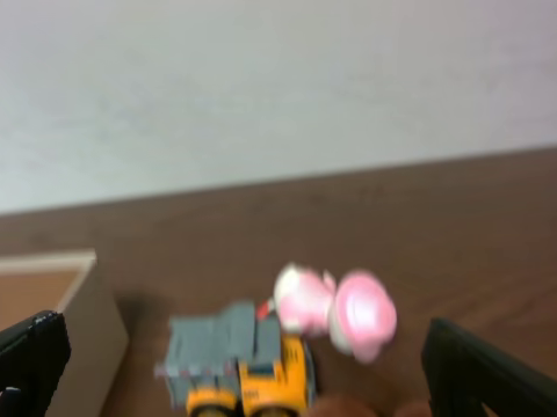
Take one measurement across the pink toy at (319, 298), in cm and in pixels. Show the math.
Actual size ≈ 10.4 cm
Edge pixels: (276, 281), (394, 329)
Size in the image = sqrt((394 - 276)^2 + (329 - 281)^2) = 127 px
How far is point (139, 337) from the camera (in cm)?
35.6
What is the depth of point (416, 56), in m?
0.539
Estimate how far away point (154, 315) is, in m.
0.381
